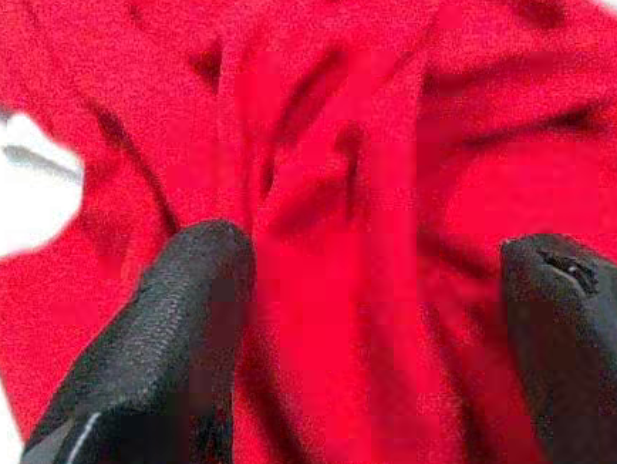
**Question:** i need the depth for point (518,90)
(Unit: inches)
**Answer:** I'd estimate 6.0 inches.

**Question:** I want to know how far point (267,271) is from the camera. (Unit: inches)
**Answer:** Looks like 4.6 inches.

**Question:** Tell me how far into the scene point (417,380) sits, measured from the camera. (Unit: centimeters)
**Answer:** Around 9.3 centimeters.

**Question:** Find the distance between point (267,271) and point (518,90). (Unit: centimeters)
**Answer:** Best guess: 8.7 centimeters.

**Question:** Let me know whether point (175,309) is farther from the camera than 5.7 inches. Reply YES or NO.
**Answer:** NO

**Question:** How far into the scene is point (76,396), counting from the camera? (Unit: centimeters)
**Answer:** 6.0 centimeters from the camera.

